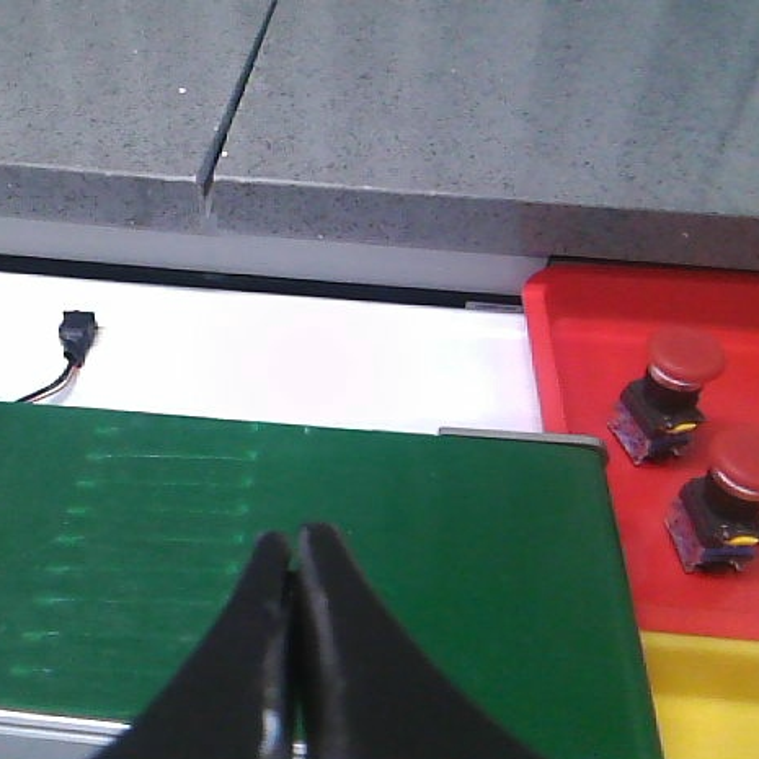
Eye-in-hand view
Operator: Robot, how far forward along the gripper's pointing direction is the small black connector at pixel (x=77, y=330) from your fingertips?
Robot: About 0.391m
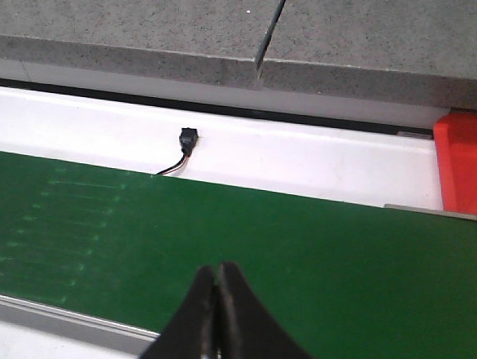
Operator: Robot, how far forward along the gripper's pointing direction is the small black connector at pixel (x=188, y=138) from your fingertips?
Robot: About 0.394m
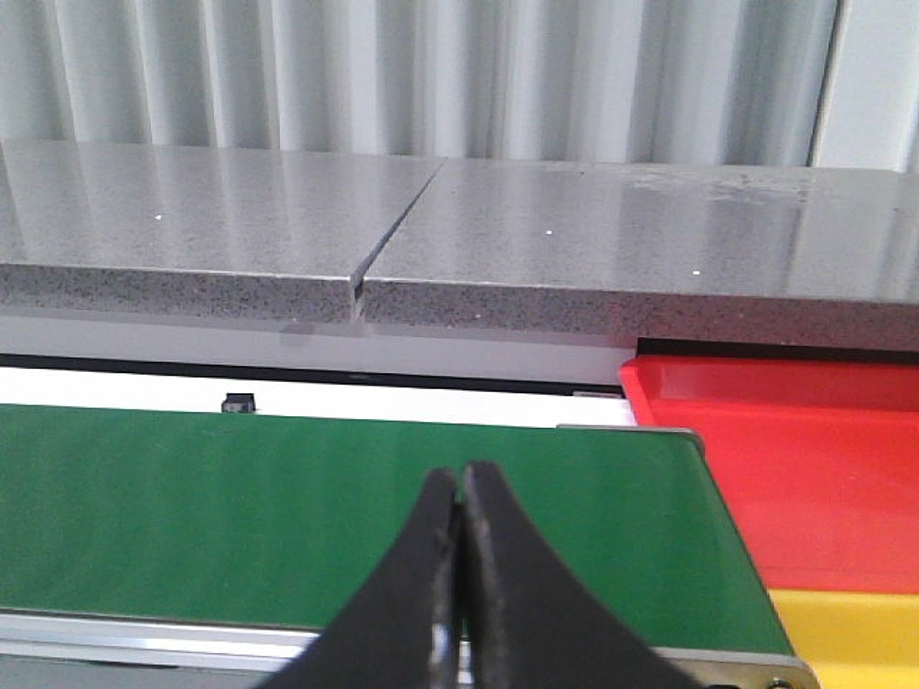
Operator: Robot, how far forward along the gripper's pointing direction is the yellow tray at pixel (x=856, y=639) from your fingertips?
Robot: About 0.158m
